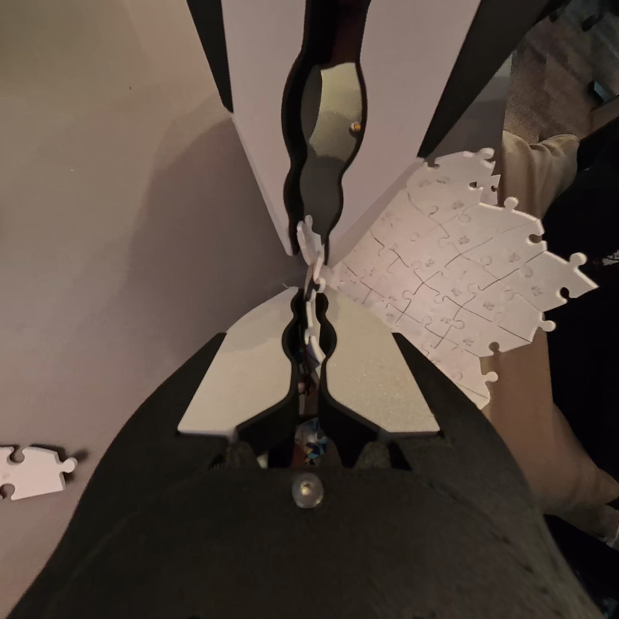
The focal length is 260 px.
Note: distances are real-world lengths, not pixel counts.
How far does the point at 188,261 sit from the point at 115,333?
5.0cm

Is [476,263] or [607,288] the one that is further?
[607,288]

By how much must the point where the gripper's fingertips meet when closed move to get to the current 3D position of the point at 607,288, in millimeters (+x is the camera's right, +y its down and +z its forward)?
(244, -7, 70)

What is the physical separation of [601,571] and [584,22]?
3005 millimetres

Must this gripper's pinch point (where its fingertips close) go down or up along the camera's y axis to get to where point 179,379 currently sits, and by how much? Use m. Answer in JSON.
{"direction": "down", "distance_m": 0.031}

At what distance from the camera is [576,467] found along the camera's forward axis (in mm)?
257

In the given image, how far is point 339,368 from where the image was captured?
0.079 metres

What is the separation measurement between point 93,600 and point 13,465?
0.122 metres

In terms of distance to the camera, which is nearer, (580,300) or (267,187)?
(267,187)

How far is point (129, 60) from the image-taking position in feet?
0.442

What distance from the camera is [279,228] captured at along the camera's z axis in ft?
0.393

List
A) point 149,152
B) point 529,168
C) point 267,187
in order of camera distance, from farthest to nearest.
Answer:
point 529,168 > point 149,152 > point 267,187

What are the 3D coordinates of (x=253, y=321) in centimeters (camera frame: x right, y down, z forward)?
(-2.1, 0.5, 9.9)

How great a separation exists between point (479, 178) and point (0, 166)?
0.219m

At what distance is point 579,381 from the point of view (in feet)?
0.783

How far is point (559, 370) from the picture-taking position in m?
0.253

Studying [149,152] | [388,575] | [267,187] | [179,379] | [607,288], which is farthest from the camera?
[607,288]

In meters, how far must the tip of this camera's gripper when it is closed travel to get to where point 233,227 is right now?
0.059

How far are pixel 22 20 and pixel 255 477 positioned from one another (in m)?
0.217

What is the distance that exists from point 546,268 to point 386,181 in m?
0.101

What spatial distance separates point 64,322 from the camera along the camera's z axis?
120 millimetres

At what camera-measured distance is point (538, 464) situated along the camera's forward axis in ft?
0.795

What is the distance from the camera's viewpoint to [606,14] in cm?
187.0

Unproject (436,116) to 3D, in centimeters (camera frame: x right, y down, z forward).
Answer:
(3.6, -5.4, 7.3)

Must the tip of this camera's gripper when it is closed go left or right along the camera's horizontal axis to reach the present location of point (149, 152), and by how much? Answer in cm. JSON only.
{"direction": "left", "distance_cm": 8.4}

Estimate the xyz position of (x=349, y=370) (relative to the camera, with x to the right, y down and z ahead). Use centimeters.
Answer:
(1.2, 1.9, 7.9)

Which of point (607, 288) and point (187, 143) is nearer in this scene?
point (187, 143)
